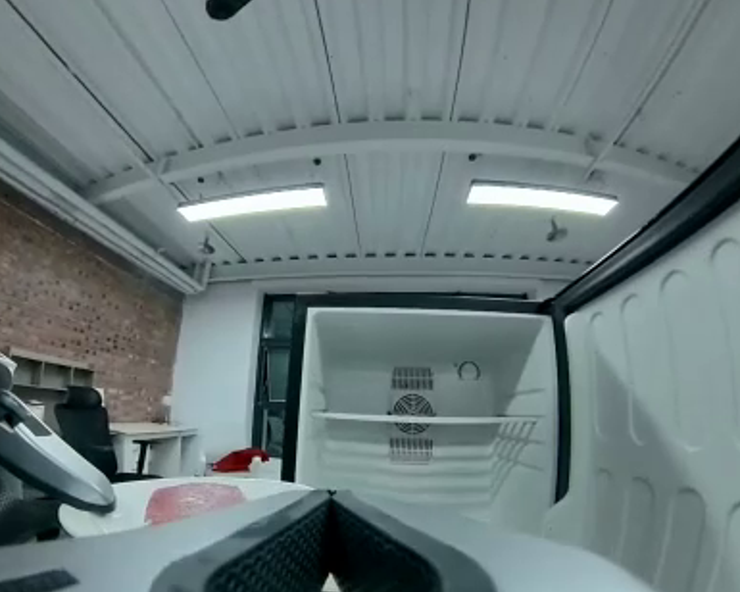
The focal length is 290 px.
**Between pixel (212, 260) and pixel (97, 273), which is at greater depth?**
pixel (212, 260)

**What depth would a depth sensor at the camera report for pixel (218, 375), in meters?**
roughly 3.28 m

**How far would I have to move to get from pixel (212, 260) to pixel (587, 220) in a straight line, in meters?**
roughly 4.39 m

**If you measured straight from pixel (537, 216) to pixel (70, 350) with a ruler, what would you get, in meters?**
roughly 4.59 m

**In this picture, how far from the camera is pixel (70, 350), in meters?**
roughly 1.80 m

